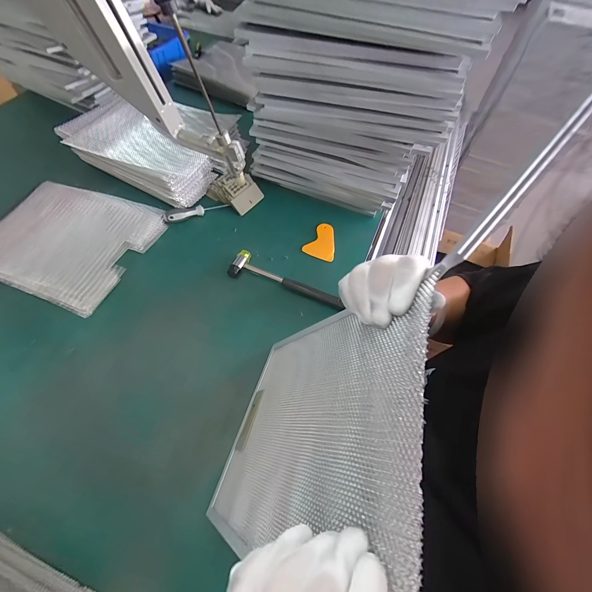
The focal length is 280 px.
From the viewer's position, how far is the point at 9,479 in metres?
0.390

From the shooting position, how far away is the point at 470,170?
52.32 inches

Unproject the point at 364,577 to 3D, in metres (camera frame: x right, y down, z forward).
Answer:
(0.035, 0.144, 0.146)

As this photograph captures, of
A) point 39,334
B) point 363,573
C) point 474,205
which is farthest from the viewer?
point 474,205

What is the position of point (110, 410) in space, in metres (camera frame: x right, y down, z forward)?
(-0.303, 0.187, 0.466)

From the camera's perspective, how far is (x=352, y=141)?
1.827 feet

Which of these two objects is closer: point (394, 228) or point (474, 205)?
point (394, 228)

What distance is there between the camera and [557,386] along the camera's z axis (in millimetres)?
264

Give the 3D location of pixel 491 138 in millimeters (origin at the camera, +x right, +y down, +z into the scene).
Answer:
(816, -657, 1189)

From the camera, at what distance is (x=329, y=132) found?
0.545 meters

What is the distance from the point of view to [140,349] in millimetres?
513

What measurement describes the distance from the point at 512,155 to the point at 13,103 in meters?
1.694

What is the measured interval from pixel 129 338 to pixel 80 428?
0.500 ft

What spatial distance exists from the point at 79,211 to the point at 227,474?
24.37 inches

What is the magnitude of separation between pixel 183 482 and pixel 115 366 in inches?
8.80

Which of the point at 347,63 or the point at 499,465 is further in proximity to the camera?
the point at 347,63

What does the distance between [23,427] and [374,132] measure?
743 millimetres

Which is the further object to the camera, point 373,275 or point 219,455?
point 219,455

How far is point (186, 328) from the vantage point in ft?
1.757

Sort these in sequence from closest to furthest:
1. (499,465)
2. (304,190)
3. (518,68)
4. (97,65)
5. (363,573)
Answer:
(363,573)
(97,65)
(499,465)
(304,190)
(518,68)

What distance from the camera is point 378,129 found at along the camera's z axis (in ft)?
1.660

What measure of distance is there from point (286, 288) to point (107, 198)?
1.531ft

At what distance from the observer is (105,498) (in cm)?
40.6
